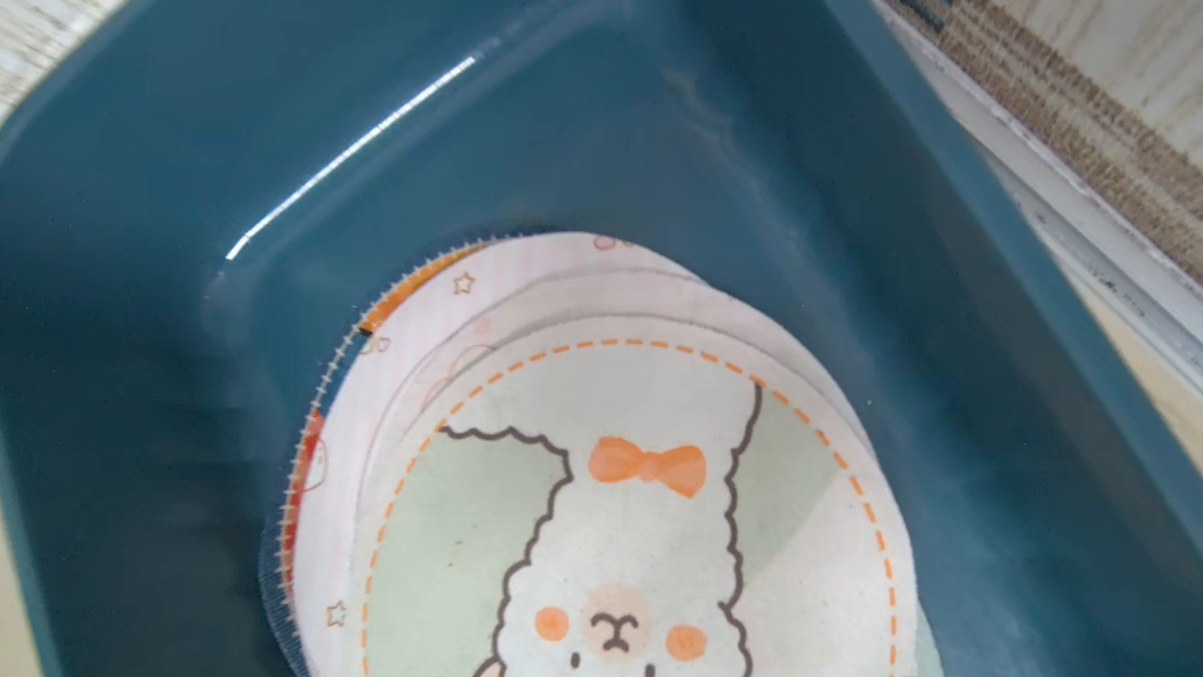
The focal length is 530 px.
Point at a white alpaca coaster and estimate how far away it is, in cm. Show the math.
Location: (641, 561)
Edge pixels: (349, 605), (917, 605)
Span in pixels = 917 - 349 = 568 px
Actual span: about 18.8 cm
Depth = focal length * actual span / span in pixels = 530 * 18.8 / 568 = 17.5 cm
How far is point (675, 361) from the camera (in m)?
0.170
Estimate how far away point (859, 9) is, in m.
0.110
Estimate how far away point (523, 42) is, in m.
0.201
